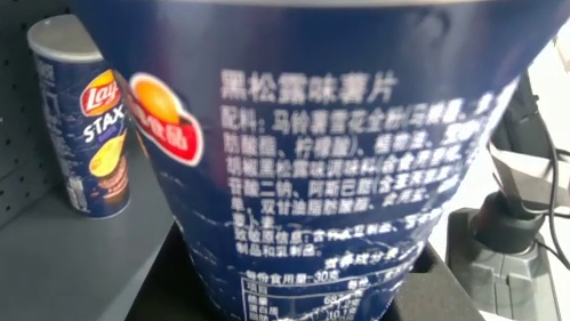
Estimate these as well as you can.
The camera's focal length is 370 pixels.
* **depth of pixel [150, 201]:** 457 millimeters.
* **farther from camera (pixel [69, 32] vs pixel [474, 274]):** Pixel [474, 274].
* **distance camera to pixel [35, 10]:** 333 millimeters.
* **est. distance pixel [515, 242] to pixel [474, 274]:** 64 millimeters.
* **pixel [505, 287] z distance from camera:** 448 millimeters.
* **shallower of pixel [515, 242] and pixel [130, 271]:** Pixel [130, 271].
